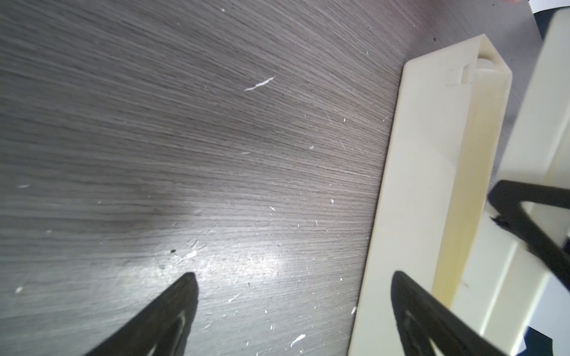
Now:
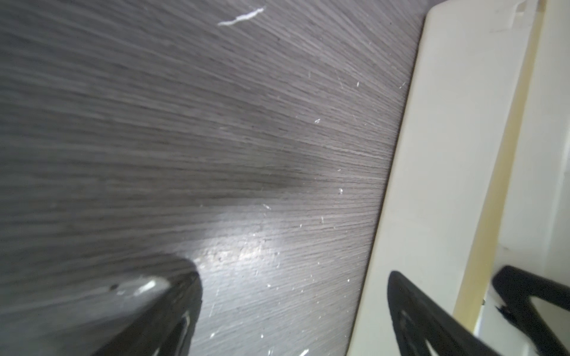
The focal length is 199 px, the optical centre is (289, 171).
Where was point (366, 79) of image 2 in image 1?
[351, 116]
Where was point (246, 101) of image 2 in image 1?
[260, 135]
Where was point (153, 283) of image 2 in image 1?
[195, 252]
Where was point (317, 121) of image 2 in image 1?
[311, 147]
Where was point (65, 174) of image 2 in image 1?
[157, 178]
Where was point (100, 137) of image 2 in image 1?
[175, 158]
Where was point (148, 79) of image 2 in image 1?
[203, 124]
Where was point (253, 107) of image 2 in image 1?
[265, 139]
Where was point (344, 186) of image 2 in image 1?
[334, 198]
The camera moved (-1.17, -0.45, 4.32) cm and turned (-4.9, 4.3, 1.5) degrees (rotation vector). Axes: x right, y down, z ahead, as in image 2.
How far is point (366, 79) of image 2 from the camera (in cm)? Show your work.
Match in image 1: (351, 116)
Lens distortion: small, but non-square pixels can throw off triangulation
Estimated depth ≈ 13.9 cm
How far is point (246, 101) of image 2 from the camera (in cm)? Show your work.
Match in image 1: (260, 135)
Lens distortion: small
Corrected for the turn = (260, 135) rotated by (4.9, -4.3, -1.5) degrees = (243, 117)
Shift in y = 117 - 101 = 16 px
Pixels from centre = 117 - 171 = -54 px
Depth = (focal length * move down - pixels from centre * move ahead) / shift = (199 * (-0.45) - (-54) * 4.32) / 16 = (-89.55 - (-233.28)) / 16 = 143.73 / 16 = 9.0 cm
